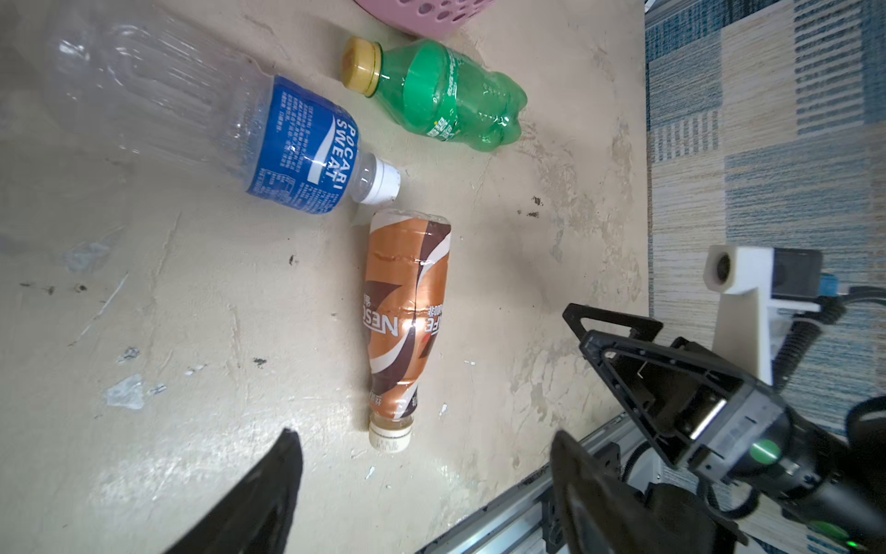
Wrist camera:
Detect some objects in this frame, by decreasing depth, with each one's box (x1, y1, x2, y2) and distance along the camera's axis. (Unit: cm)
- green plastic bottle: [341, 37, 527, 151]; 21.7 cm
- clear plastic bottle: [363, 209, 451, 453]; 20.1 cm
- clear plastic bottle: [45, 0, 400, 213]; 12.3 cm

